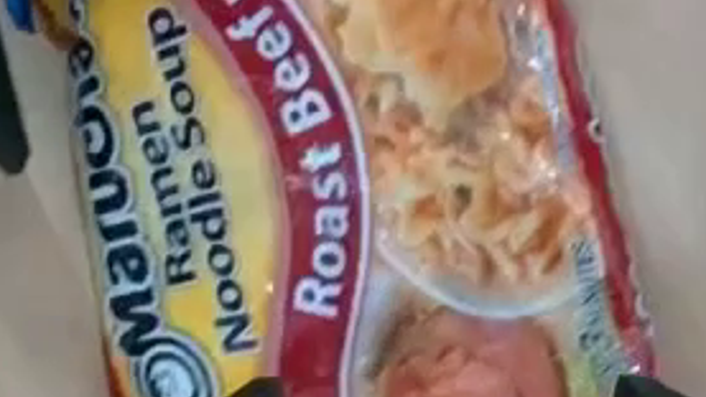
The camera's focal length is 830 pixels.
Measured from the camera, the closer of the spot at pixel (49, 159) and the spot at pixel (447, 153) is the spot at pixel (447, 153).
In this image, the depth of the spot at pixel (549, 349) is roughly 14.8 centimeters.
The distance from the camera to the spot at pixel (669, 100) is 15.7 centimeters.
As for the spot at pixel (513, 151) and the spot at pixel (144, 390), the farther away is the spot at pixel (144, 390).
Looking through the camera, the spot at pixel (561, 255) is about 14.9 centimeters away.
